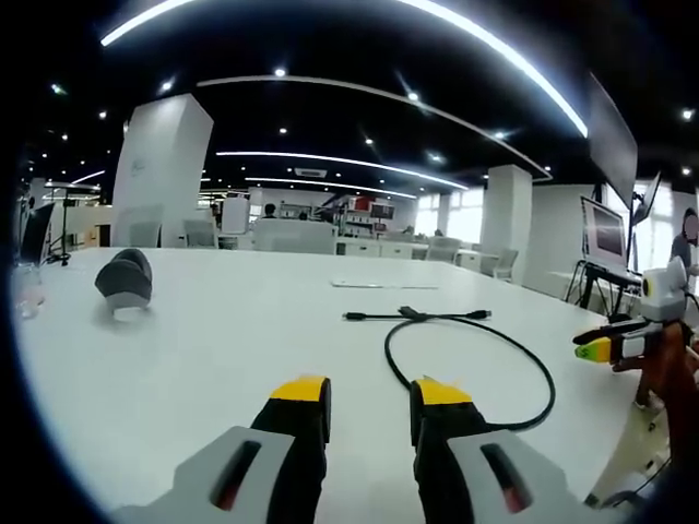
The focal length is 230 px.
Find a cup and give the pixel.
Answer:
(27, 293)

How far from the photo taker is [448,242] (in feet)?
9.013

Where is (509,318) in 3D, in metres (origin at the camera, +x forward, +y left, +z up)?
(0.413, -0.309, -0.106)

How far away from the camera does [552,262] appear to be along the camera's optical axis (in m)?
3.930

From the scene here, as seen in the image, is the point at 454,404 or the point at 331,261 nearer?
the point at 454,404

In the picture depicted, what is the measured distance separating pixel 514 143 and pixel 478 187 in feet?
9.013

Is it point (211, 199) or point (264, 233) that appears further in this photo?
point (211, 199)

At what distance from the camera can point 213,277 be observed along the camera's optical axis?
502mm

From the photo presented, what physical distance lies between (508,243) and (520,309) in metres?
4.053

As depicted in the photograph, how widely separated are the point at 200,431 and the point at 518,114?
3.795 meters

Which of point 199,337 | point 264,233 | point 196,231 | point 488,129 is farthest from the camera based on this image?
point 488,129

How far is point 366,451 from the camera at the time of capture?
0.401ft

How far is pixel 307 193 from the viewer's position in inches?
235.23

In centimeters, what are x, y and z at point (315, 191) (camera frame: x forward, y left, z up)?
(600.2, 136.2, 211.7)

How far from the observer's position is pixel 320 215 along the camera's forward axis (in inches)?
243.56

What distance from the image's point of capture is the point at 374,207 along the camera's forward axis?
5.670 meters

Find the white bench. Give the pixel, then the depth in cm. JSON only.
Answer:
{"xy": [218, 349], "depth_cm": 21.6}

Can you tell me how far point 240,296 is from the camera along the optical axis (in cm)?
40.7

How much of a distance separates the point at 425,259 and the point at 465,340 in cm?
256.1
